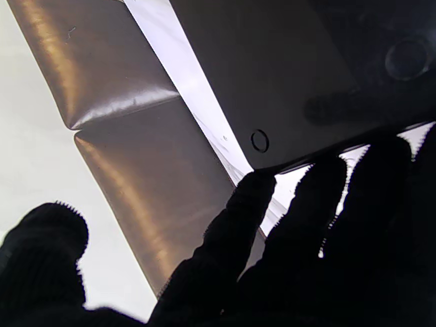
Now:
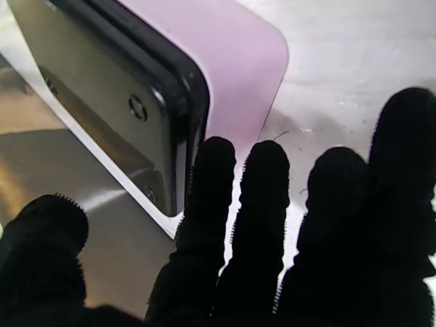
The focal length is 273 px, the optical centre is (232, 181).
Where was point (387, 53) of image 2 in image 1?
out of view
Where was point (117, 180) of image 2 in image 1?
[172, 80]
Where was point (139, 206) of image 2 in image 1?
[192, 115]
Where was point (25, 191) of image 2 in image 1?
[79, 67]
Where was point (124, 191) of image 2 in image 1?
[178, 94]
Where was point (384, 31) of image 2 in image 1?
out of view
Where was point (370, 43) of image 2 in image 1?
out of view
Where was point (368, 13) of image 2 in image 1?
out of view
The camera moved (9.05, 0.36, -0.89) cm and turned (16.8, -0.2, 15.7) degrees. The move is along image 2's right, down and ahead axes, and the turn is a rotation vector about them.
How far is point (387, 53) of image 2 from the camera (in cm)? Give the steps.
Match in image 1: out of view, so can't triangulate
Estimated depth ≈ 11.3 cm
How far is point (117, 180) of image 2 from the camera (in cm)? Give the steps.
Match in image 1: (172, 80)
Lens distortion: small
Without the rotation = (172, 80) rotated by (-16.8, 0.2, -15.7) degrees = (163, 182)
Shift in x = 163 − 117 = 46 px
Pixels from centre = 163 − 232 = -69 px
Depth = (focal length × move right − pixels from centre × move ahead) ÷ shift = (273 × 9.05 − (-69) × (-0.89)) ÷ 46 = (2470.65 − 61.41) ÷ 46 = 2409.24 ÷ 46 = 52.4 cm
